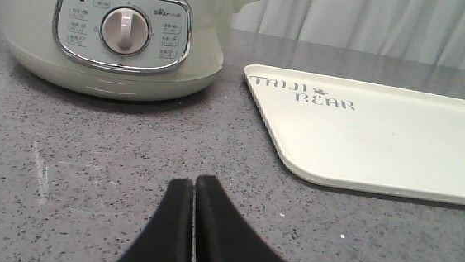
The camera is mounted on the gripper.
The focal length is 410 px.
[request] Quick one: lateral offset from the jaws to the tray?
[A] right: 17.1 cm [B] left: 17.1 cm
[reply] A
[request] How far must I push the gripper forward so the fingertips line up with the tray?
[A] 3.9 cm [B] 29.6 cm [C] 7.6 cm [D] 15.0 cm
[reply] B
